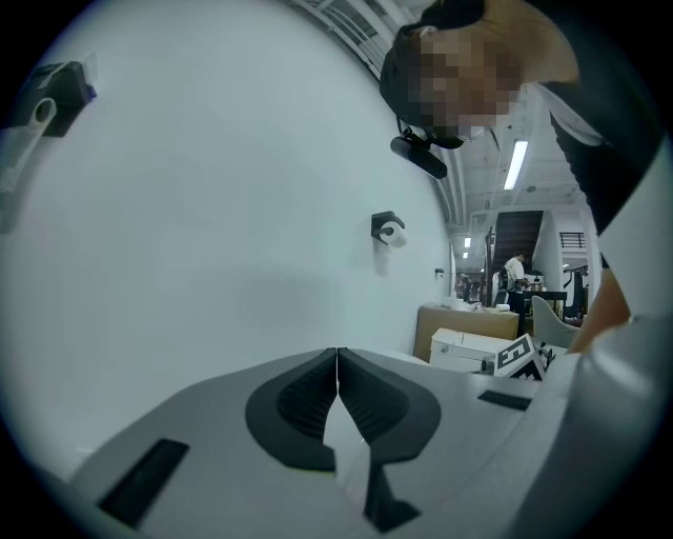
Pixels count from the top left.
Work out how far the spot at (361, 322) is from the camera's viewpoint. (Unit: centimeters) Approximately 60.7 cm.
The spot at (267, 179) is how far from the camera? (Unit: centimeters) Depth: 33.1 cm.
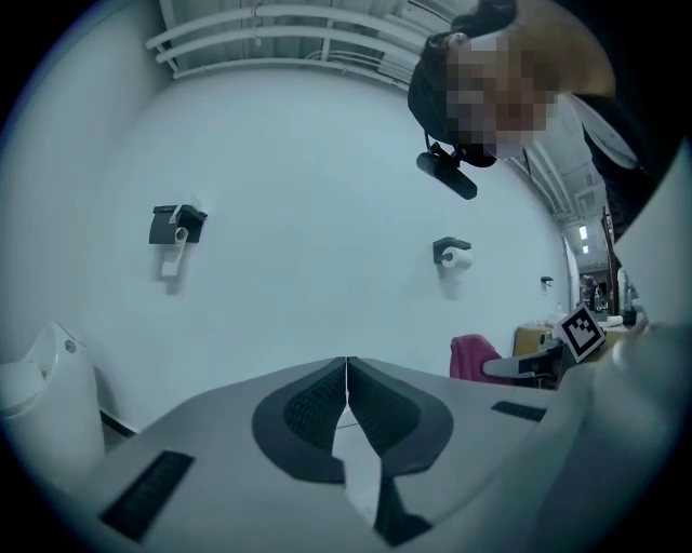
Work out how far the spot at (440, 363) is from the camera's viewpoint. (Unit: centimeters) Approximately 63.0 cm.
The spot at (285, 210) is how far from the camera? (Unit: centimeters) Depth: 55.4 cm.
